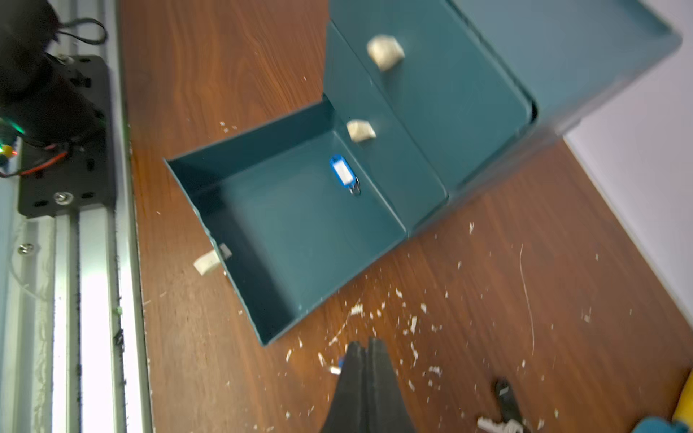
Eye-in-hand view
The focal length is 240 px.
(1) I want the one farther from the camera, the surface at (473, 108) or the table located at (487, 262).
Solution: The table located at (487, 262) sits farther back.
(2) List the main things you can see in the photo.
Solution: A small cabinet with an open drawer, a key tag, scattered light-coloured scraps, a metal rail and a dark gripper on a wooden surface.
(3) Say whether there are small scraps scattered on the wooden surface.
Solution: Yes, small pale scraps are scattered across it.
(4) Tell me which of the surface at (523, 109) and the surface at (108, 195) is more distant from the lens.
Solution: The surface at (108, 195), it's more distant.
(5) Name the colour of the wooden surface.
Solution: Reddish brown
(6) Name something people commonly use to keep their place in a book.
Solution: A bookmark
(7) distance camera the surface at (104, 166)
Solution: Somewhere near 277 mm.
